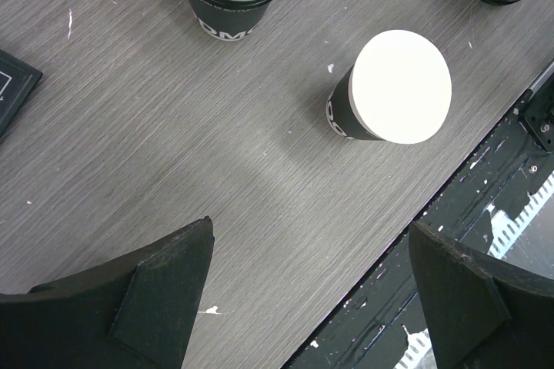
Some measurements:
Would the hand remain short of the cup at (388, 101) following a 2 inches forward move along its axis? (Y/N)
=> Y
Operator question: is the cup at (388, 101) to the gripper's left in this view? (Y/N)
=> N
